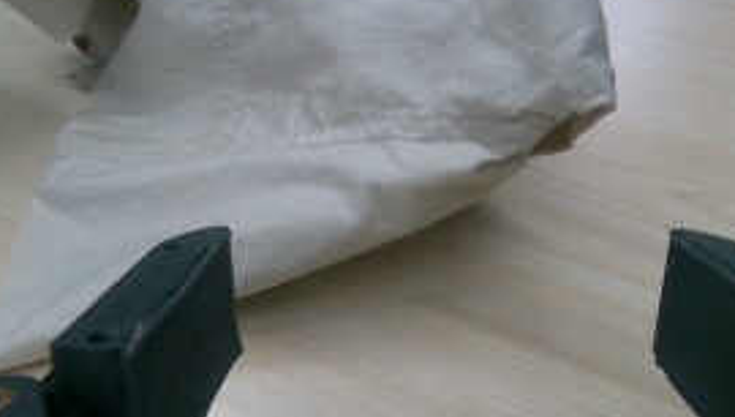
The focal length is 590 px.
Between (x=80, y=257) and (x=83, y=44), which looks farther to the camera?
(x=83, y=44)

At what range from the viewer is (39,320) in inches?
6.32

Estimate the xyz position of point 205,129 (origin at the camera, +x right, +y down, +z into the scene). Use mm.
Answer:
(-55, -27, 203)

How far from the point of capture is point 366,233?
0.515 ft

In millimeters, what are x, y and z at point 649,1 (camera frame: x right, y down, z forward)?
(172, -126, 355)

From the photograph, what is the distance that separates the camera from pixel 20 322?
160 millimetres

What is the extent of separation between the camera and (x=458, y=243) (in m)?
0.184

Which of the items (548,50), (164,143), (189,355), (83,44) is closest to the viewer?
(189,355)

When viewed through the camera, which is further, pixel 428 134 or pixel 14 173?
pixel 14 173

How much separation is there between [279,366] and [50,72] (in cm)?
20.2

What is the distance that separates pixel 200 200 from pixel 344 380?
0.072 m

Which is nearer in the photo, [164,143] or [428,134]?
[428,134]

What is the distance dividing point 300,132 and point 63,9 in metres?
0.131

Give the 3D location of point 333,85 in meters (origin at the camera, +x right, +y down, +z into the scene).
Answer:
(-0.010, -0.037, 0.181)

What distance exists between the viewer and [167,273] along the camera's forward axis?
81 mm

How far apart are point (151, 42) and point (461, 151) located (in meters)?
0.128

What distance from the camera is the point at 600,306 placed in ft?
0.537

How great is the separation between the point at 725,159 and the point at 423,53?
0.442ft

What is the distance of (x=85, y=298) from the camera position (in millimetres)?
165

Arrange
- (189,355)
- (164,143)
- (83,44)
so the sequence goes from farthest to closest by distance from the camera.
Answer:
(83,44) → (164,143) → (189,355)

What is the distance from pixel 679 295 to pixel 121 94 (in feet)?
0.674

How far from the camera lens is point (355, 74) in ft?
0.581

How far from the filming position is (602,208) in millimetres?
199
